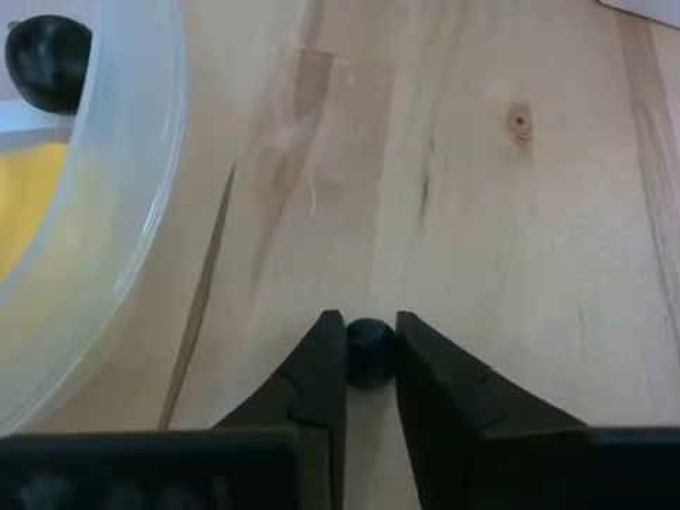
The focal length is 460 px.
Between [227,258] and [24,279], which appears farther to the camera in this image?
[227,258]

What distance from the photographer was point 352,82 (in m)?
0.15

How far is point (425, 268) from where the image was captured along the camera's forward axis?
123 millimetres

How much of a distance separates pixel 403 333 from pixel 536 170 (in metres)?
0.07

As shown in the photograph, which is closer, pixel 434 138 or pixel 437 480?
pixel 437 480

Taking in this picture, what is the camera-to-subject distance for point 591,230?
129 millimetres

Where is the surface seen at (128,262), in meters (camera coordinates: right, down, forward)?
(-0.037, 0.001, 0.081)

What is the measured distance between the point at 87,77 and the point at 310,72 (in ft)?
0.22

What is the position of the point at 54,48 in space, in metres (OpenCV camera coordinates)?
(-0.074, -0.054, 0.118)

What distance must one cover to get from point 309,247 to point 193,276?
0.03 metres

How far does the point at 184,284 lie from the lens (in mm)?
120

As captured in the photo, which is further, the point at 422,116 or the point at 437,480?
the point at 422,116

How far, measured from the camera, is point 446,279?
0.401 feet

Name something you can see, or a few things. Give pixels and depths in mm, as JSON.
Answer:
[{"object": "small dark berry", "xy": [369, 352], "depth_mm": 105}, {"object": "container wall", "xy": [118, 213], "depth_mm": 81}]

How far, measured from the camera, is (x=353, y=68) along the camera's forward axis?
152 mm

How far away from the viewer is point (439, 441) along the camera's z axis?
0.07 m

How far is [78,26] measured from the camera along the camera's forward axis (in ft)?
0.40

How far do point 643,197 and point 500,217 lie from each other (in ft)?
0.14
